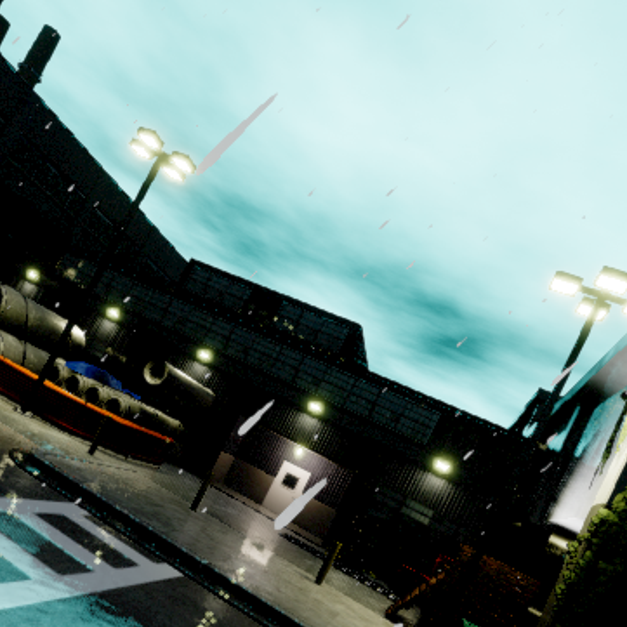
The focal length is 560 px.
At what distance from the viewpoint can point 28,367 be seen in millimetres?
22046

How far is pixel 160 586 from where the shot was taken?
826 cm

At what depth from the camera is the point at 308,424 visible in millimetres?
24618

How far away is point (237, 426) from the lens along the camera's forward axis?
25.5 m

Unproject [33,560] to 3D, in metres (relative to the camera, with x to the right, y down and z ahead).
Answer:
(-3.80, 3.35, 6.73)

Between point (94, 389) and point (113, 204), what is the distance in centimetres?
2532

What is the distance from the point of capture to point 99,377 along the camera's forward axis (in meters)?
23.1

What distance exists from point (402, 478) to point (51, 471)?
15.5m

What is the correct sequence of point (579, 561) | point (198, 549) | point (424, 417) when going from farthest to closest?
point (424, 417) → point (579, 561) → point (198, 549)

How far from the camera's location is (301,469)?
25894 millimetres

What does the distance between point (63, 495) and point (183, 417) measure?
15655mm

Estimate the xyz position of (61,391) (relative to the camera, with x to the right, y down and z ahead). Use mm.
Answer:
(-8512, 2686, 17663)

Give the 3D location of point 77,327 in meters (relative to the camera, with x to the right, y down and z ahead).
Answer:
(-11.76, 0.82, 26.54)

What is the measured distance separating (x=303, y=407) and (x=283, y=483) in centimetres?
411

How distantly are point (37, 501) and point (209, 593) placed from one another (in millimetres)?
3593

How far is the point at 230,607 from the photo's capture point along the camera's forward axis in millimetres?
9029

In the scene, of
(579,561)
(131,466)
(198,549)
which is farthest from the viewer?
(131,466)

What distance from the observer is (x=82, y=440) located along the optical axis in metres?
18.0

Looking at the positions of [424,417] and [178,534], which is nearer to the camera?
[178,534]

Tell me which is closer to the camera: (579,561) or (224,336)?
(579,561)

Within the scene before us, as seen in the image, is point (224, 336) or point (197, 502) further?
point (224, 336)

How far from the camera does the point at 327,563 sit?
44.7ft

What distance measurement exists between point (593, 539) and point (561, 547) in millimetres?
19009
